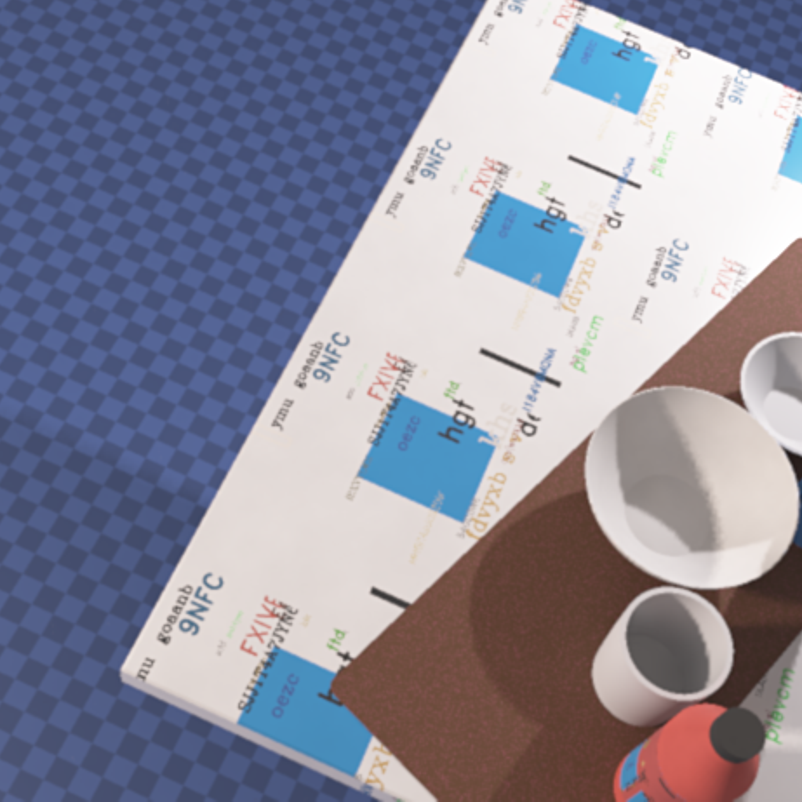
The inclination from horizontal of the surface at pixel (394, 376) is 0 degrees.
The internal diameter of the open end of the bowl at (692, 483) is 15.9 centimetres.
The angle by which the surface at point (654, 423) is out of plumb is 39 degrees.
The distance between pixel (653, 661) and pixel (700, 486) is 14.9 centimetres.
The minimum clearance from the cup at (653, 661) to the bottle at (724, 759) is 1.0 centimetres.
